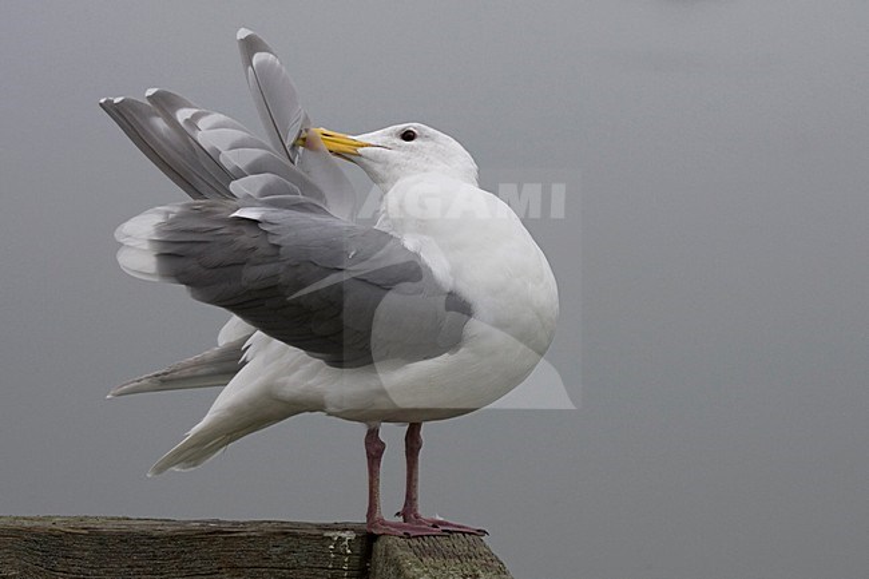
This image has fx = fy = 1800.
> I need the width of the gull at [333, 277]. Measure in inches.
13.2 inches
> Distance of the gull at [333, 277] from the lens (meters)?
1.400 meters
